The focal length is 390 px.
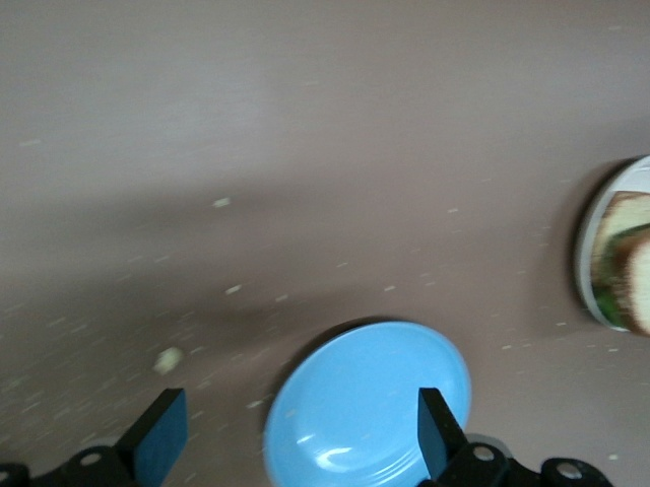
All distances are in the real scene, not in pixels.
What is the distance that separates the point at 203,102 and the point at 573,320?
44.1 centimetres

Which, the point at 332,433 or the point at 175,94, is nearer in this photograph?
the point at 175,94

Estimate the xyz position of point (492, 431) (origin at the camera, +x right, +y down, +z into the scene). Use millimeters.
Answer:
(185, 207, 440)

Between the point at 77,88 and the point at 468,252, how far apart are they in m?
0.34

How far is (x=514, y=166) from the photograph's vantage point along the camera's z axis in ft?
1.22

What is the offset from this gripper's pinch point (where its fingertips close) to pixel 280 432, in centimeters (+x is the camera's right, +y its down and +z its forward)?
(-3.1, 9.9, 17.8)

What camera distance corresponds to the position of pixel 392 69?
31.7 centimetres

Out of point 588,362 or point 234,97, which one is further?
point 588,362

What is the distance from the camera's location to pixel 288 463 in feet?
1.15

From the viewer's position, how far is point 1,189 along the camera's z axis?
254 millimetres

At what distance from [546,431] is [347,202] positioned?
0.38m

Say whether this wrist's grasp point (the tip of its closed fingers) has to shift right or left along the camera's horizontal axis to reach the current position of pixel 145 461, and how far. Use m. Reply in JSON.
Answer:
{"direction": "left", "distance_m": 0.045}

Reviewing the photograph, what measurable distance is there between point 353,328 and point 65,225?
230 millimetres

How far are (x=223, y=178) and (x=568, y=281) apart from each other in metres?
0.38

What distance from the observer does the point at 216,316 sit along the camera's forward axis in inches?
12.44

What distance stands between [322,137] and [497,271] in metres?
0.22

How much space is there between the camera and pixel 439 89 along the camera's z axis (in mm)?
334

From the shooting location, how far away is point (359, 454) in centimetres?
38.2

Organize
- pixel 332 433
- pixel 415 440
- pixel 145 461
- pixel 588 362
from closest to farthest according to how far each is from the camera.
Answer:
pixel 145 461 < pixel 332 433 < pixel 415 440 < pixel 588 362

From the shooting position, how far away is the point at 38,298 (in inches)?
10.79

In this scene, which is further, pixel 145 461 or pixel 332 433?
pixel 332 433

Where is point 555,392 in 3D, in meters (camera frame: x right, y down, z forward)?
(0.266, 0.170, 0.458)

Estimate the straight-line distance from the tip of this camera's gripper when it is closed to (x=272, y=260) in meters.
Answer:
0.17

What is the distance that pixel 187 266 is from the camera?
0.987 feet

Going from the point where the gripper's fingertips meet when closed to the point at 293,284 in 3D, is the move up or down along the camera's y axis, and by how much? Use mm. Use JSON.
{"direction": "up", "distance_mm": 32}

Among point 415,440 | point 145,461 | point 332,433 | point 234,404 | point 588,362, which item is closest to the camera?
point 145,461

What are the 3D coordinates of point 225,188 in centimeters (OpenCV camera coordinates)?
(-7.7, -4.5, 29.8)
